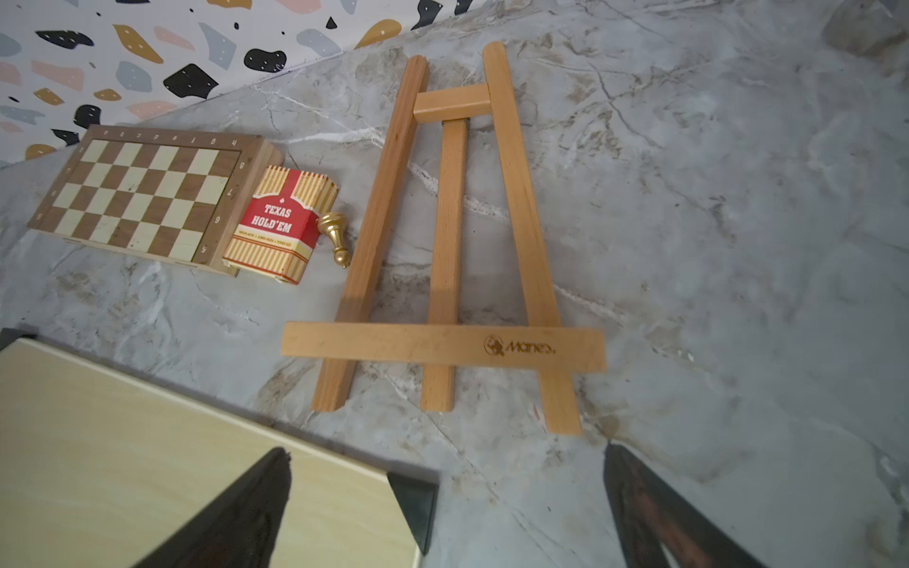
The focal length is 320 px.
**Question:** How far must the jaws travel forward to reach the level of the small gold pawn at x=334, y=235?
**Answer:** about 18 centimetres

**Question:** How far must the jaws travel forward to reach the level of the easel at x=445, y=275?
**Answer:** about 14 centimetres

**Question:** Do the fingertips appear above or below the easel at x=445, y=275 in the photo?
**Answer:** below

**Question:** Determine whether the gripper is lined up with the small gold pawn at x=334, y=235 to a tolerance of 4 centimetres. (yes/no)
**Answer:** no

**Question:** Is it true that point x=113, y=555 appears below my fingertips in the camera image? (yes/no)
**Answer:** yes

